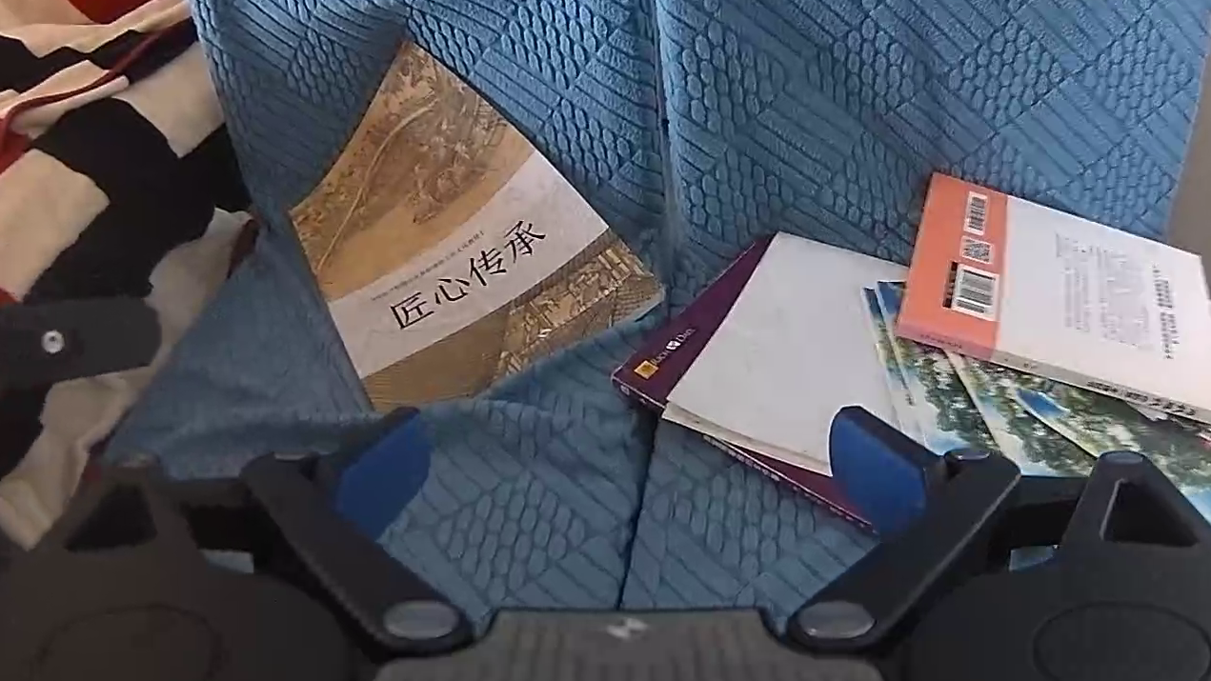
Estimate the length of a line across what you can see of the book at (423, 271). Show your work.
True span ~ 18.1 cm
Opposite edges: (344, 344), (546, 159)
Span in pixels = sqrt((546 - 344)**2 + (344 - 159)**2) = 274 px
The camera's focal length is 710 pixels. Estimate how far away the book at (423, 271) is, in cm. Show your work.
Distance = focal length * true span / span in pixels = 710 * 18.1 / 274 = 46.9 cm
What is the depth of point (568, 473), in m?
0.368
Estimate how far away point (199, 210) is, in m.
0.446
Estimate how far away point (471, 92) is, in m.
0.447
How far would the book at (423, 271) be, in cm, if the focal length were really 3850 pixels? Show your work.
Distance = focal length * true span / span in pixels = 3850 * 18.1 / 274 = 254.3 cm
